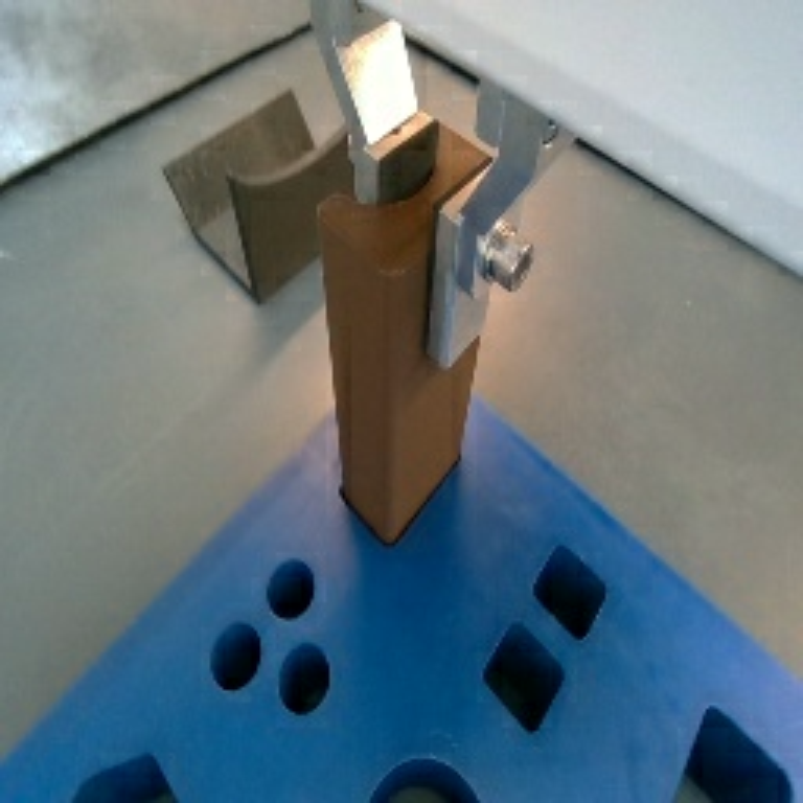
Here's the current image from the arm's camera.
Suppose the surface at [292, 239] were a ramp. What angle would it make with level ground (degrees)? Around 89 deg.
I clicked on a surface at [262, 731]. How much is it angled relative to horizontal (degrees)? Around 1 deg.
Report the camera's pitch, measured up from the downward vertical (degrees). Around 38 deg.
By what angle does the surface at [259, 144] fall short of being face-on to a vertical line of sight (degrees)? Around 57 deg.
